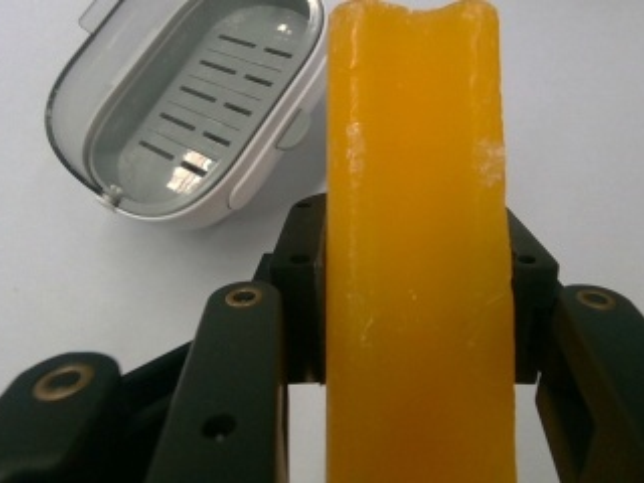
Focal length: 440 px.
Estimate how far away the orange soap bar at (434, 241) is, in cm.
8.0
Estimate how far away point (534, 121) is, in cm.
23.0
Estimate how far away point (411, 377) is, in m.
0.075
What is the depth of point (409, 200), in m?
0.079
